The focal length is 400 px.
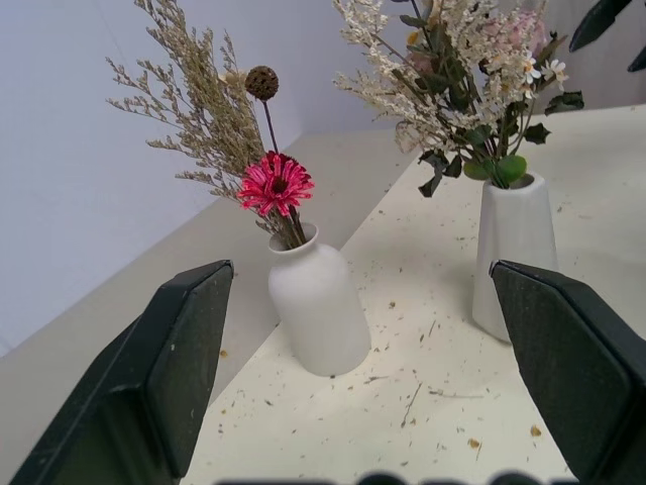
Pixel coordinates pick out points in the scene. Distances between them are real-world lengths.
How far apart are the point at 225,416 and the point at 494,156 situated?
324 millimetres

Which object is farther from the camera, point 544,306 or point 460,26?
point 460,26

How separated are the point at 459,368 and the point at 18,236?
0.63 meters

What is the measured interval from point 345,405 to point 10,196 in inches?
22.17

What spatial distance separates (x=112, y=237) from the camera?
693 mm

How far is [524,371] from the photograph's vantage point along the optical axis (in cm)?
9.0

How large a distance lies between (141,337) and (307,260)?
10.48 inches

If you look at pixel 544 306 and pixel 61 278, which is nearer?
pixel 544 306

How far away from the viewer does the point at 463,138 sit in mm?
277

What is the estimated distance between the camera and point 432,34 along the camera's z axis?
254 mm

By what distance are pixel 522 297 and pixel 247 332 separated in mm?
409

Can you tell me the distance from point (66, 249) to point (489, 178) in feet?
2.09

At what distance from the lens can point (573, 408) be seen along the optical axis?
72mm

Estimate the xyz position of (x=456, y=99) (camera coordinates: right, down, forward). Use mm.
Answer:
(89, -98, 264)

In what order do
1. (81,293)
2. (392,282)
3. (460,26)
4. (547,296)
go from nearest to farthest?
(547,296)
(460,26)
(392,282)
(81,293)

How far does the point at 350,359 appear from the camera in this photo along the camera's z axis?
374mm

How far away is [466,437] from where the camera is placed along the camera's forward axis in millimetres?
298

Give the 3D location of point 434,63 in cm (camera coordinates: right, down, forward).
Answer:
(7.3, -12.0, 26.0)

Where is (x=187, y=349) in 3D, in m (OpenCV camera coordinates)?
(-0.025, 0.019, 0.072)

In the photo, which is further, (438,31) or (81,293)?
(81,293)

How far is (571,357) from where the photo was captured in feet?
0.24

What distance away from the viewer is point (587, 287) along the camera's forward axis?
78mm

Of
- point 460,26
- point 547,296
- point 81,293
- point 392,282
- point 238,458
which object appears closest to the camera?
point 547,296
